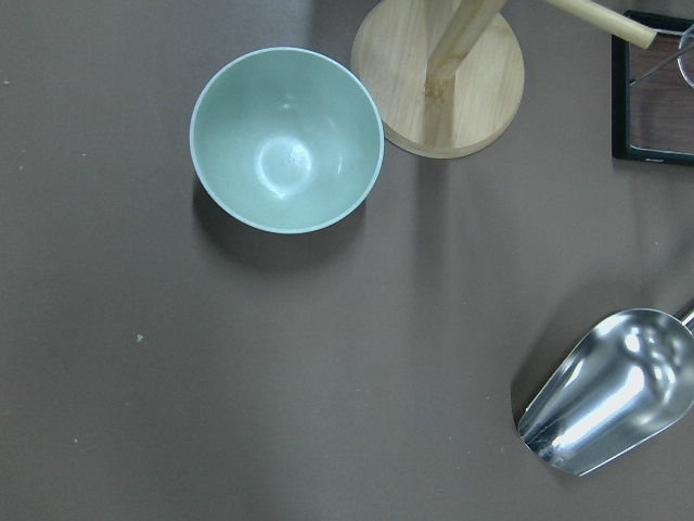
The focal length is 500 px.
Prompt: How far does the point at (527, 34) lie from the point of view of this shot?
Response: 445 mm

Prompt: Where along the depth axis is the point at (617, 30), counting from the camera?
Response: 273 mm

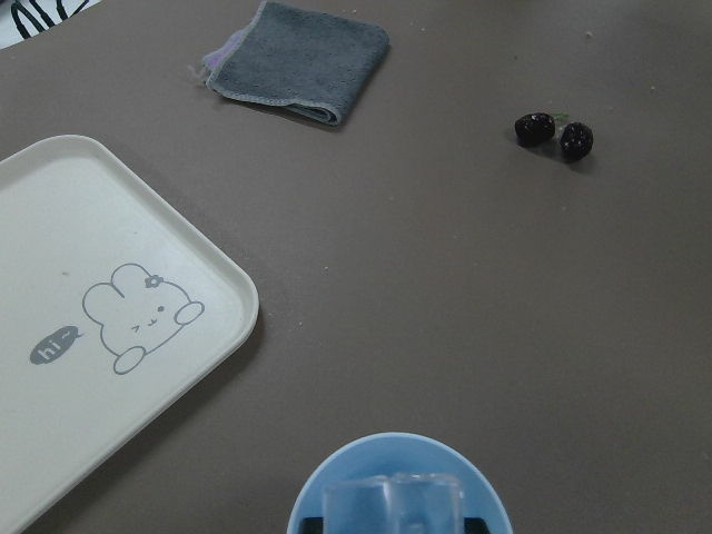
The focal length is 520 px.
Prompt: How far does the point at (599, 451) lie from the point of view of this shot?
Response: 273 mm

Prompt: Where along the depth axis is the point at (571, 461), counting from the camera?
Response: 270 mm

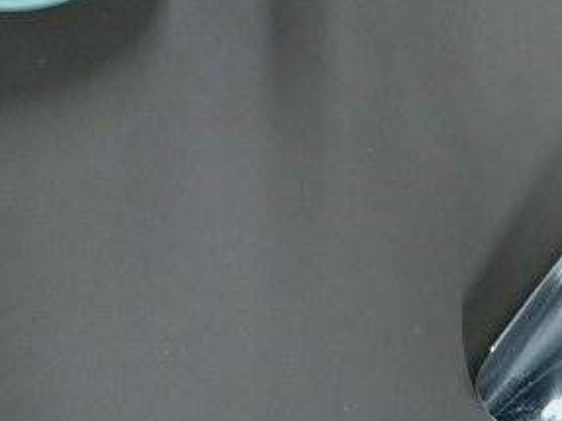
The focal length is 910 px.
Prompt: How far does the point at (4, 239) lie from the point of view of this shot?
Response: 347 mm

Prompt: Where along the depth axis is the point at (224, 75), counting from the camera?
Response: 368 mm

